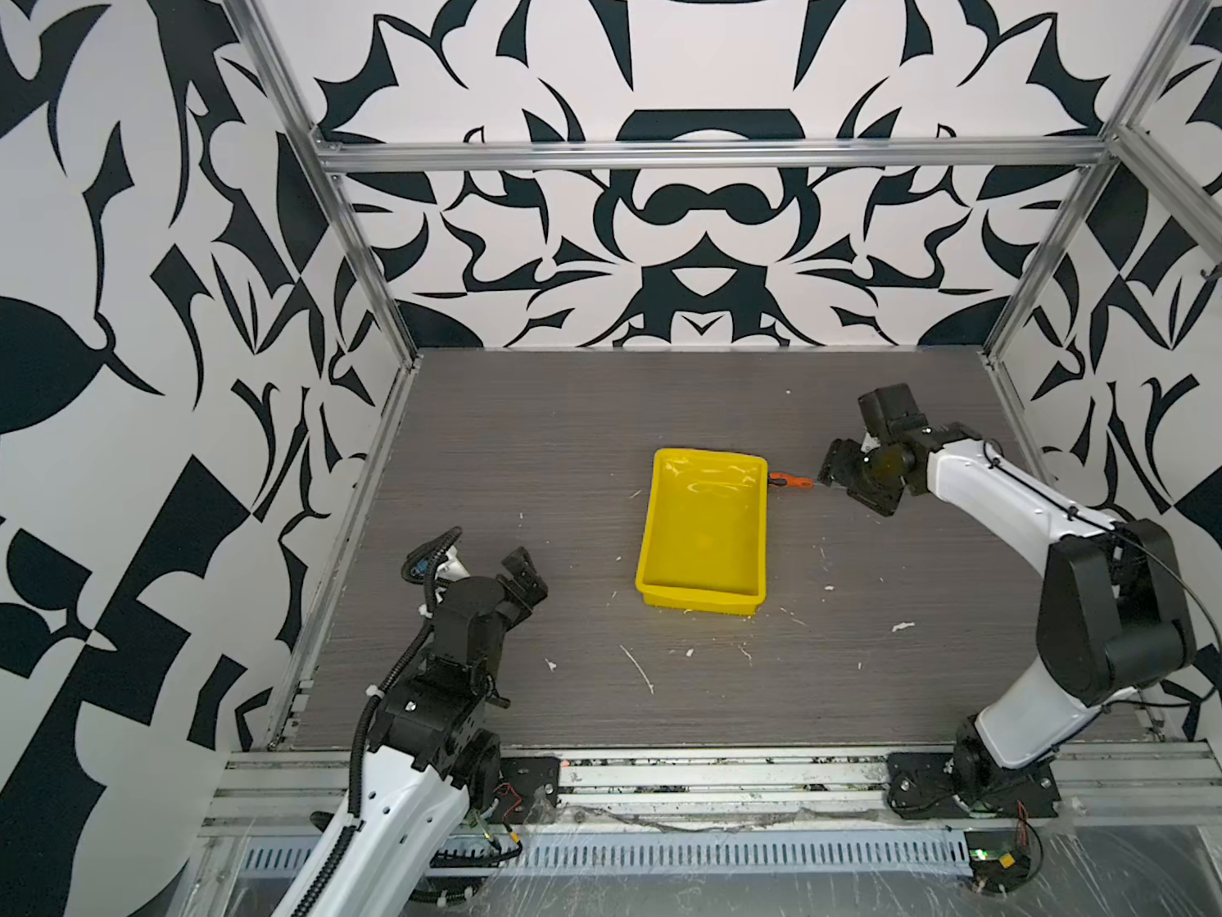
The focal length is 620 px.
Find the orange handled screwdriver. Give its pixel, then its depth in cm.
(777, 479), 101.5 cm
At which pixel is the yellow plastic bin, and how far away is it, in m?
(703, 533), 0.988 m
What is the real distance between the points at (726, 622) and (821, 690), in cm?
15.5
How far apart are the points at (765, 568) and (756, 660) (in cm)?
12.6
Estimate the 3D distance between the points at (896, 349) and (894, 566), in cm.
50.5
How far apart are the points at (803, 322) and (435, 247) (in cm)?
70.1
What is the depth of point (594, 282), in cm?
116.7
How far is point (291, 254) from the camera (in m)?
0.915
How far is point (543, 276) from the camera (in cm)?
115.8
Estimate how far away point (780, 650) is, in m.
0.868
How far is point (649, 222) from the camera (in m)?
1.075
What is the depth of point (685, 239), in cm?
109.4
